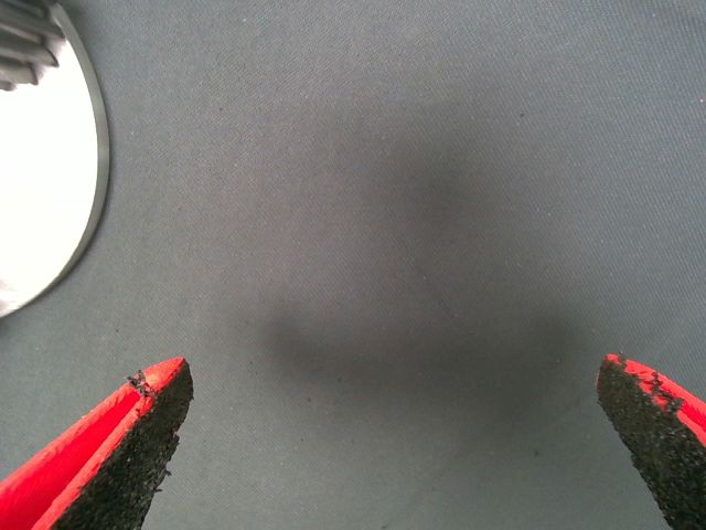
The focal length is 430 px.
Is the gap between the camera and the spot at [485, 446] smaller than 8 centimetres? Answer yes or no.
No

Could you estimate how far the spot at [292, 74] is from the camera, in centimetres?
~13.3 centimetres

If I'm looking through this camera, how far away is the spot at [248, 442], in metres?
~0.174 metres

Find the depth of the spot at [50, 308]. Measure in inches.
~6.0 inches

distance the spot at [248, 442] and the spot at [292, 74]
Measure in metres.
~0.142 metres

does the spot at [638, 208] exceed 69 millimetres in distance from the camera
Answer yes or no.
Yes

